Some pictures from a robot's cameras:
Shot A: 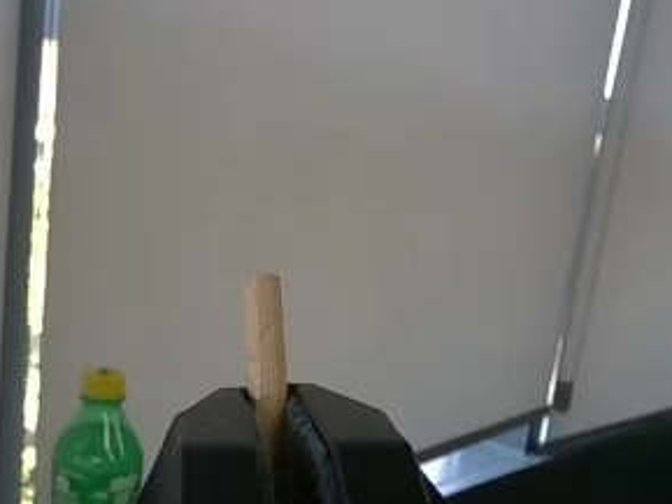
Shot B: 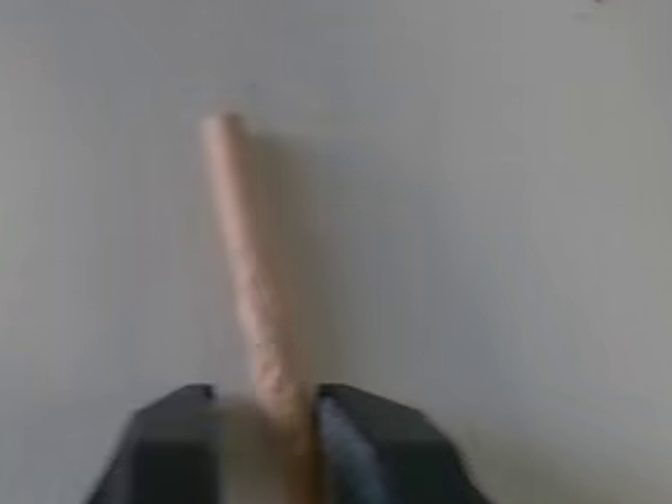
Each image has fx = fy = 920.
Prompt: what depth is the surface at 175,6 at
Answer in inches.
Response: Roughly 4.6 inches.

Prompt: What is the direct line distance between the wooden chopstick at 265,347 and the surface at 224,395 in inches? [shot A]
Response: Roughly 0.4 inches.

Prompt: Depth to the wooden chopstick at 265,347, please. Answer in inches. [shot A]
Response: Roughly 3.9 inches.

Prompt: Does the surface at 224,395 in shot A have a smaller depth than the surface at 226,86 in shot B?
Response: Yes.

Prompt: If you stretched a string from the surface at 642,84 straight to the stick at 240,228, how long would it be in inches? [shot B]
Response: Roughly 2.2 inches.

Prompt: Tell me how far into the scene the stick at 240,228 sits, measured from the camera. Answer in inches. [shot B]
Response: Roughly 4.4 inches.

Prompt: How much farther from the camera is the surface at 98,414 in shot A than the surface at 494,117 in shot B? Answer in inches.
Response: 21.4 inches.

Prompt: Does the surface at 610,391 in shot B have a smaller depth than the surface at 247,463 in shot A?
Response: No.

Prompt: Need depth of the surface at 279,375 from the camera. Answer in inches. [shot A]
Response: Roughly 3.7 inches.

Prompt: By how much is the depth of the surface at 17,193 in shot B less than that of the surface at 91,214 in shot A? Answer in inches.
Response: 27.9 inches.

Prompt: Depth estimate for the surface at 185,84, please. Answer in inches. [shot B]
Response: Roughly 4.5 inches.

